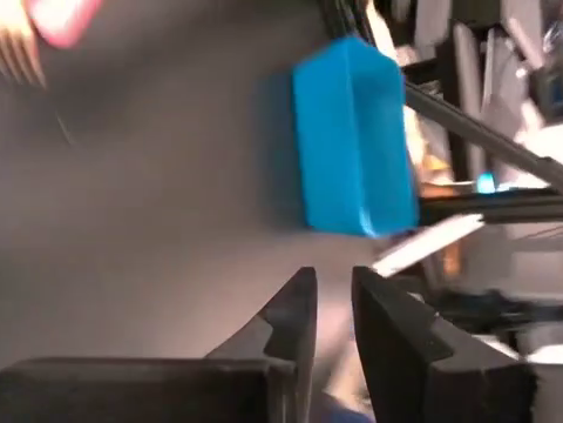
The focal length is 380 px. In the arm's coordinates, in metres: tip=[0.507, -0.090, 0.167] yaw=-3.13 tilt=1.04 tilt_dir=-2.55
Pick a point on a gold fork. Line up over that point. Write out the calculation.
Gold fork: at (0, 17)
Going straight down, the gripper lands at: (70, 277)
Offset right in the picture: about -0.045 m
Offset up in the picture: about 0.125 m
Picture right, in the arm's axes = (cos(yaw), sin(yaw)) = (cos(-3.13), sin(-3.13)) = (-1.000, -0.012)
Picture up, in the arm's axes = (-sin(yaw), cos(yaw)) = (0.012, -1.000)
Move = offset right * picture right + offset up * picture up = -0.045 * (-1.000, -0.012) + 0.125 * (0.012, -1.000) = (0.046, -0.124) m
Goal = tip + move = (0.507, -0.090) + (0.046, -0.124) = (0.553, -0.214) m
Length of the move = sqrt(0.046^2 + (-0.124)^2) = 0.132 m
Lined up to begin with (within 0.02 m)? 0.132 >= 0.02, so no
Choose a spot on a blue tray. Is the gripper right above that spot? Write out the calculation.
Blue tray: at (348, 88)
Going straight down, the gripper lands at: (70, 277)
Offset right in the picture: about 0.181 m
Offset up in the picture: about 0.159 m
Picture right, in the arm's axes = (cos(yaw), sin(yaw)) = (cos(-3.13), sin(-3.13)) = (-1.000, -0.012)
Picture up, in the arm's axes = (-sin(yaw), cos(yaw)) = (0.012, -1.000)
Move = offset right * picture right + offset up * picture up = 0.181 * (-1.000, -0.012) + 0.159 * (0.012, -1.000) = (-0.179, -0.161) m
Goal = tip + move = (0.507, -0.090) + (-0.179, -0.161) = (0.328, -0.251) m
Length of the move = sqrt((-0.179)^2 + (-0.161)^2) = 0.241 m
Lined up (within 0.02 m)? 0.241 >= 0.02, so no
